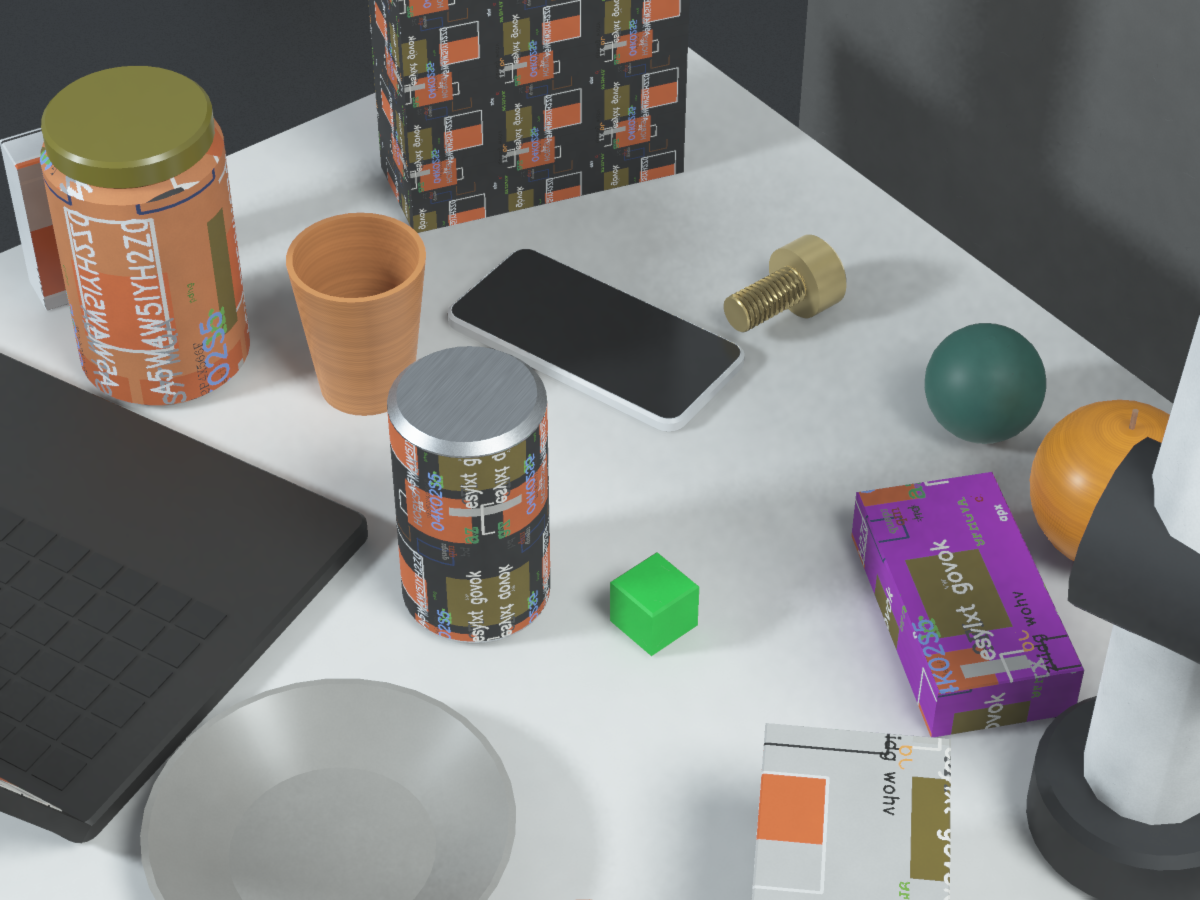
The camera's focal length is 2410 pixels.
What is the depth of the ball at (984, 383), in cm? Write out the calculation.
Physical size ≈ 5.6 cm
Edge pixels: (924, 383), (1045, 383)
Size in the image = 1045 − 924 = 121 px
Depth = focal length × physical size ÷ size in the image = 2410 × 5.6 ÷ 121 = 111.5 cm
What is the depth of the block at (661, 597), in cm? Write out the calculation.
Physical size ≈ 3.9 cm
Edge pixels: (618, 627), (690, 579)
Size in the image = √((690 − 618)² + (627 − 579)²) = 87 px
Depth = focal length × physical size ÷ size in the image = 2410 × 3.9 ÷ 87 = 108.0 cm
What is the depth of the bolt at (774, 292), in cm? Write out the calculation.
Physical size ≈ 6.3 cm
Edge pixels: (727, 318), (839, 259)
Size in the image = √((839 − 727)² + (318 − 259)²) = 127 px
Depth = focal length × physical size ÷ size in the image = 2410 × 6.3 ÷ 127 = 119.6 cm
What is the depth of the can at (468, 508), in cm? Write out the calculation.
Physical size ≈ 13.2 cm
Edge pixels: (466, 346), (471, 642)
Size in the image = √((471 − 466)² + (642 − 346)²) = 296 px
Depth = focal length × physical size ÷ size in the image = 2410 × 13.2 ÷ 296 = 107.5 cm
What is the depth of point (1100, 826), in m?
0.940
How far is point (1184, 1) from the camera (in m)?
1.281
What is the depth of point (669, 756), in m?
1.009
